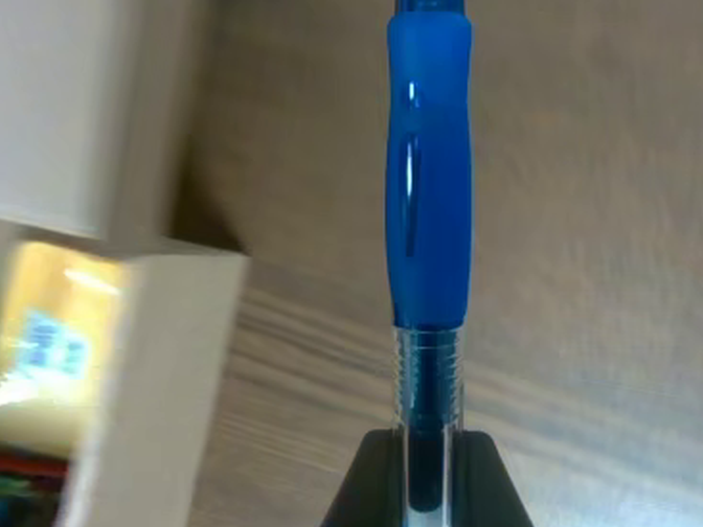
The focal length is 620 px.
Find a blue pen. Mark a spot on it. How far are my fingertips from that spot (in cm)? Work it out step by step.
Where the fingertips would meet: at (430, 461), depth ≈ 9.5 cm
Blue pen: at (430, 25), depth ≈ 7.9 cm
Forward = object depth - fingertip depth = 7.9 - 9.5 = -1.6 cm
Right of the fingertips ≈ 0.0 cm
Down from the fingertips ≈ -6.1 cm
Distance = √(forward² + right² + down²) = √((-1.6)² + 0.0² + (-6.1)²) = 6.3 cm
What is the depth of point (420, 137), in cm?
8.1
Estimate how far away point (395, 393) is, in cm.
25.8
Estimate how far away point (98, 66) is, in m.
0.154
